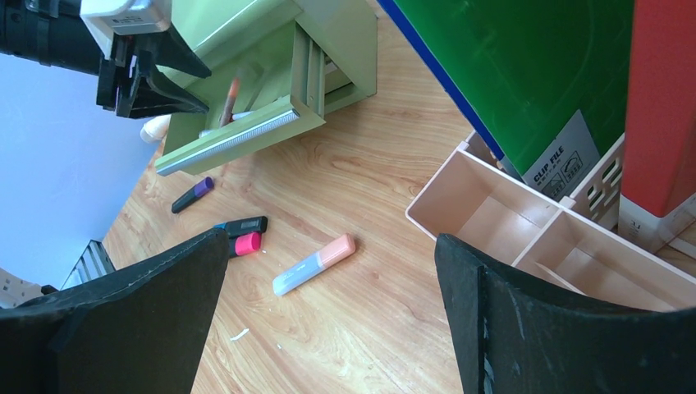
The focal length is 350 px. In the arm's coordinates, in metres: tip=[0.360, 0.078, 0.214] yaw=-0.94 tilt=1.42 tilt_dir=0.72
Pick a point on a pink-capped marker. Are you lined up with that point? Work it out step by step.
Pink-capped marker: pixel (339, 249)
Spot straight below the gripper: (466, 314)
Offset right in the image ≈ -0.117 m
Offset up in the image ≈ 0.077 m
Image right, in the arm's axes = (cos(yaw), sin(yaw)) = (cos(-0.94), sin(-0.94)) = (0.590, -0.808)
Image up, in the arm's axes = (-sin(yaw), cos(yaw)) = (0.808, 0.590)
Move = offset right × image right + offset up × image up = -0.117 × (0.590, -0.808) + 0.077 × (0.808, 0.590) = (-0.007, 0.140) m
Target = tip + move = (0.360, 0.078) + (-0.007, 0.140) = (0.353, 0.218) m
Length of the move = √((-0.007)² + 0.140²) = 0.140 m
Lined up (within 0.02 m)? 0.140 ≥ 0.02, so no
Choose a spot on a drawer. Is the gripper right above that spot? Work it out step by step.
Drawer: pixel (277, 67)
Spot straight below the gripper: (466, 314)
Offset right in the image ≈ -0.166 m
Offset up in the image ≈ 0.314 m
Image right, in the arm's axes = (cos(yaw), sin(yaw)) = (cos(-0.94), sin(-0.94)) = (0.590, -0.808)
Image up, in the arm's axes = (-sin(yaw), cos(yaw)) = (0.808, 0.590)
Move = offset right × image right + offset up × image up = -0.166 × (0.590, -0.808) + 0.314 × (0.808, 0.590) = (0.156, 0.319) m
Target = tip + move = (0.360, 0.078) + (0.156, 0.319) = (0.516, 0.397) m
Length of the move = √(0.156² + 0.319²) = 0.355 m
Lined up (within 0.02 m)? 0.355 ≥ 0.02, so no
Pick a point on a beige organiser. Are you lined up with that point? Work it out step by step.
Beige organiser: pixel (549, 237)
Spot straight below the gripper: (466, 314)
Offset right in the image ≈ 0.078 m
Offset up in the image ≈ 0.025 m
Image right, in the arm's axes = (cos(yaw), sin(yaw)) = (cos(-0.94), sin(-0.94)) = (0.590, -0.808)
Image up, in the arm's axes = (-sin(yaw), cos(yaw)) = (0.808, 0.590)
Move = offset right × image right + offset up × image up = 0.078 × (0.590, -0.808) + 0.025 × (0.808, 0.590) = (0.066, -0.048) m
Target = tip + move = (0.360, 0.078) + (0.066, -0.048) = (0.426, 0.030) m
Length of the move = √(0.066² + (-0.048)²) = 0.082 m
Lined up (within 0.02 m)? 0.082 ≥ 0.02, so no
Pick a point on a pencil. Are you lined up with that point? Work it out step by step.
Pencil: pixel (233, 88)
Spot straight below the gripper: (466, 314)
Offset right in the image ≈ -0.225 m
Offset up in the image ≈ 0.297 m
Image right, in the arm's axes = (cos(yaw), sin(yaw)) = (cos(-0.94), sin(-0.94)) = (0.590, -0.808)
Image up, in the arm's axes = (-sin(yaw), cos(yaw)) = (0.808, 0.590)
Move = offset right × image right + offset up × image up = -0.225 × (0.590, -0.808) + 0.297 × (0.808, 0.590) = (0.107, 0.357) m
Target = tip + move = (0.360, 0.078) + (0.107, 0.357) = (0.467, 0.435) m
Length of the move = √(0.107² + 0.357²) = 0.373 m
Lined up (within 0.02 m)? 0.373 ≥ 0.02, so no
